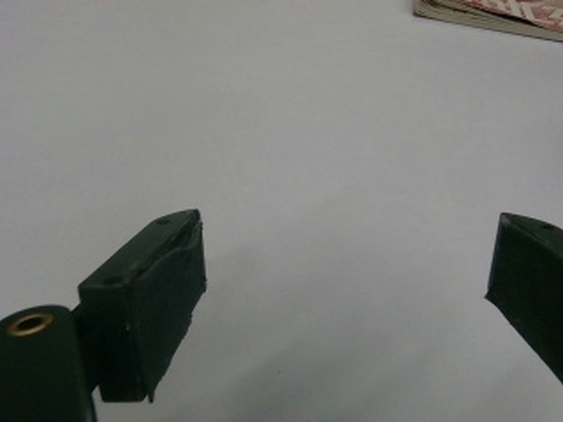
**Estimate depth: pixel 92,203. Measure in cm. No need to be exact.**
Roughly 17 centimetres

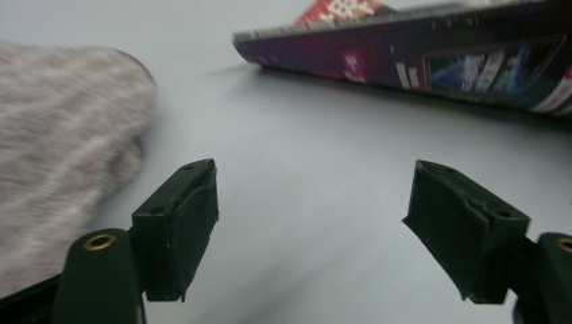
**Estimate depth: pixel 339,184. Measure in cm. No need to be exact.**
Roughly 18 centimetres

